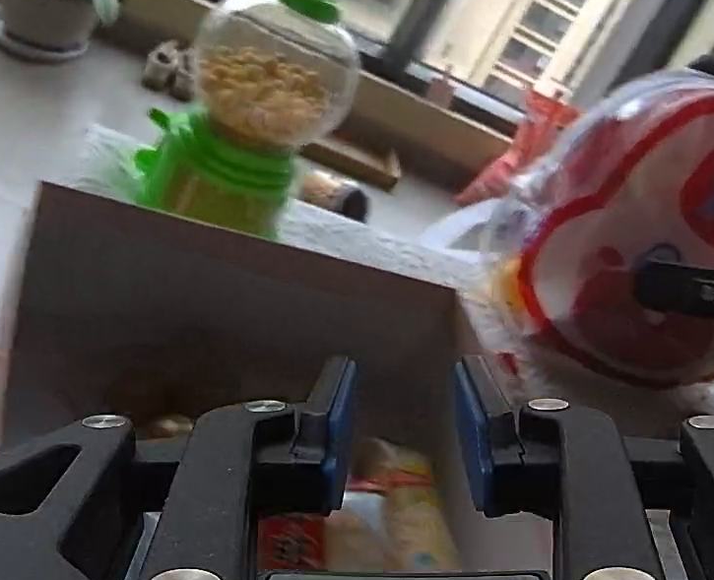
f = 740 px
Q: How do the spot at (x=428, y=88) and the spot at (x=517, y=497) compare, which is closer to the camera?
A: That's the spot at (x=517, y=497).
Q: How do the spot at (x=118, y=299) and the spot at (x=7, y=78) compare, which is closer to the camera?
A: That's the spot at (x=118, y=299).
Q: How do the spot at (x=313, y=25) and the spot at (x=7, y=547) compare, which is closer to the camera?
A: That's the spot at (x=7, y=547).
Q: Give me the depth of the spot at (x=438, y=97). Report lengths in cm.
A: It's 200.9 centimeters away.
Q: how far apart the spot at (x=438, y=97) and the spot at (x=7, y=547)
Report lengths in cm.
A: Roughly 203.9 centimeters in a straight line.
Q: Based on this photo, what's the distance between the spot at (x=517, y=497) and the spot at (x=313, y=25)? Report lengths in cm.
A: About 29.3 centimeters, straight-line.
